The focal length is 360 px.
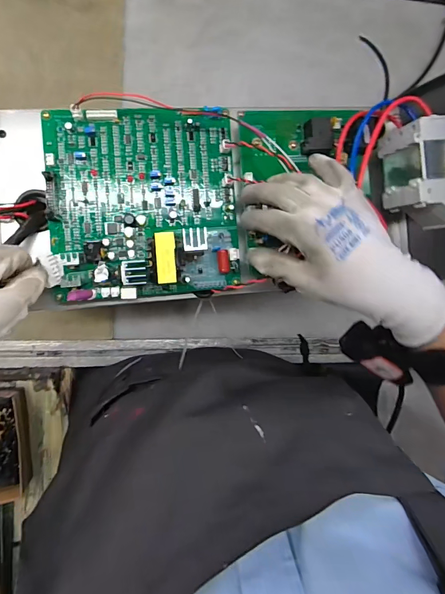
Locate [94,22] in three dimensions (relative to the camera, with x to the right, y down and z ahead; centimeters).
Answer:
(-19.7, -42.3, 49.0)

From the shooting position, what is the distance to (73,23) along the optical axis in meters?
0.486

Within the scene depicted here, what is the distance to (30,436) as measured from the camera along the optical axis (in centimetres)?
51.6

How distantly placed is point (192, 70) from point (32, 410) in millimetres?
559

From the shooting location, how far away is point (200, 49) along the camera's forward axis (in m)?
0.513

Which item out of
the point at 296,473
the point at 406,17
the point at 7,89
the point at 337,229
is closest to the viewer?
the point at 296,473

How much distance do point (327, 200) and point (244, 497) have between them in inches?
8.42

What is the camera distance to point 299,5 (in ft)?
1.772

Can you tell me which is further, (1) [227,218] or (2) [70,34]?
(2) [70,34]

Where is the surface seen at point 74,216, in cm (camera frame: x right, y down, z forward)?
(-14.0, -7.8, 32.2)

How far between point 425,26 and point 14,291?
30.08 inches

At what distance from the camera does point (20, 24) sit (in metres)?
0.470

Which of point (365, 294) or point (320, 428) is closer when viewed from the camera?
point (320, 428)

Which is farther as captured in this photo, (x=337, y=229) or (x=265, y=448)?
(x=337, y=229)

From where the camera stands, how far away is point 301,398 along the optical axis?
0.924 ft

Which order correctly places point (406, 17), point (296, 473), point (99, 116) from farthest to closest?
point (406, 17) > point (99, 116) > point (296, 473)

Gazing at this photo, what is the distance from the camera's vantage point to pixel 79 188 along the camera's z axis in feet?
1.047

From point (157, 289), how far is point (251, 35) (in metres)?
0.455

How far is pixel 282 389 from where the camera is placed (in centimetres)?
30.2

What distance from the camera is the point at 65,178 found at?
31.6 cm

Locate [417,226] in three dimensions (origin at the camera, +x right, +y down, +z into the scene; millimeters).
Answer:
(206, -79, 384)

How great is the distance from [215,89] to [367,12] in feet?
1.258

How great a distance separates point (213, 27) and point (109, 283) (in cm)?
45.3
